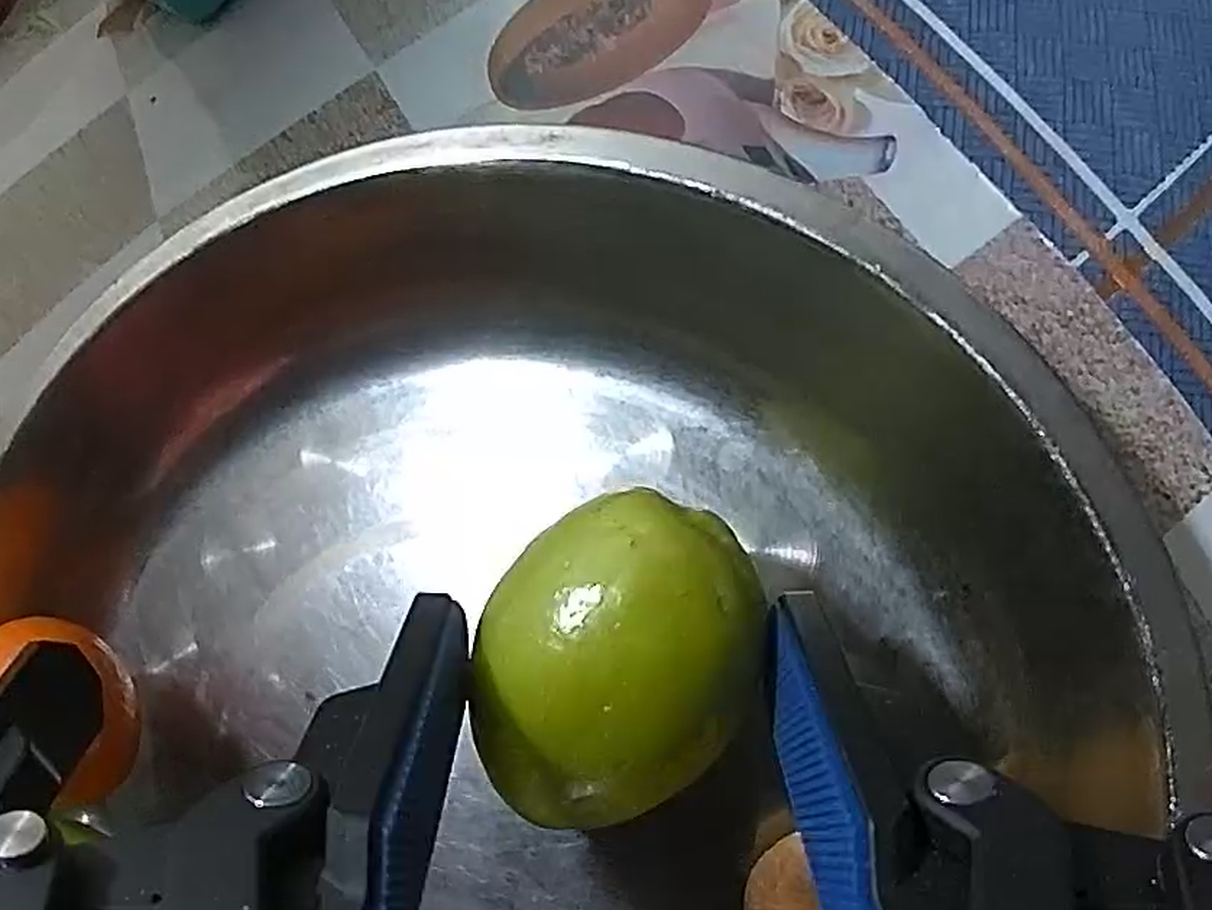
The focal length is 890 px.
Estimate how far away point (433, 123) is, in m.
0.190
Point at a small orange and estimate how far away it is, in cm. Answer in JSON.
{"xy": [107, 757], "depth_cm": 13.9}
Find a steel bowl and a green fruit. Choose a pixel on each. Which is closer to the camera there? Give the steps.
Steel bowl: pixel (340, 397), depth ≈ 16.9 cm
Green fruit: pixel (622, 632), depth ≈ 10.6 cm
Depths: 10.6 < 16.9
Closer: green fruit
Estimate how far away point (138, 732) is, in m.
0.145
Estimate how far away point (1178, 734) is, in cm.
9.2
